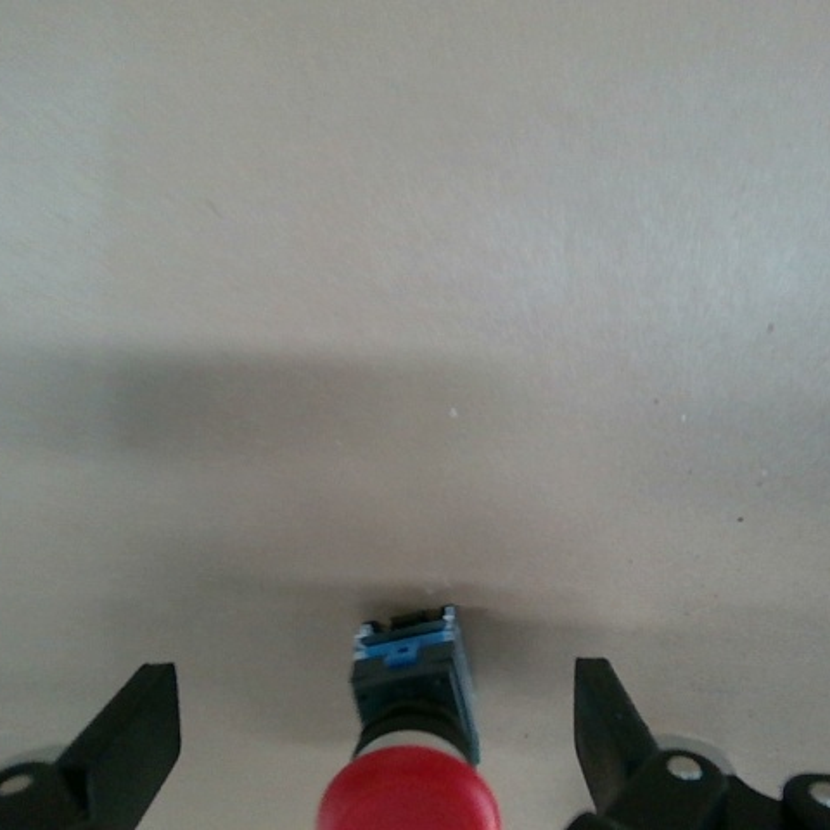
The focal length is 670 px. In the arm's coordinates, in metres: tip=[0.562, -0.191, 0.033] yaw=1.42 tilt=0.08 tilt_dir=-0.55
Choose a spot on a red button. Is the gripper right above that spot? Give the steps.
Red button: pixel (400, 787)
Spot straight below the gripper: (380, 675)
Offset right in the picture ≈ 0.007 m
Offset up in the picture ≈ -0.005 m
Picture right, in the arm's axes = (cos(yaw), sin(yaw)) = (cos(1.42), sin(1.42)) = (0.150, 0.989)
Picture up, in the arm's axes = (-sin(yaw), cos(yaw)) = (-0.989, 0.150)
Move = offset right × picture right + offset up × picture up = 0.007 × (0.150, 0.989) + (-0.005) × (-0.989, 0.150) = (0.006, 0.006) m
New position = tip + move = (0.562, -0.191) + (0.006, 0.006) = (0.568, -0.185) m
Distance to move = √(0.006² + 0.006²) = 0.008 m
Lined up (within 0.02 m)? 0.008 < 0.02, so yes
